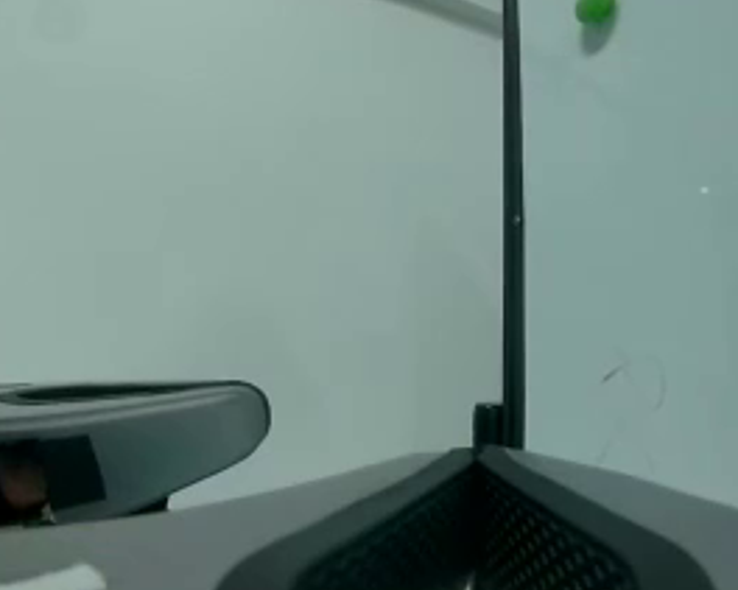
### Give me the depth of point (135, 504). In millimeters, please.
117 millimetres

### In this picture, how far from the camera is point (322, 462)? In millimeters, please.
791 millimetres

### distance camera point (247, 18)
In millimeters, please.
891 millimetres

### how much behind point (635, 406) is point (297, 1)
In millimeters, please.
773 millimetres

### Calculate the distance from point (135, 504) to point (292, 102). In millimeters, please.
907 millimetres

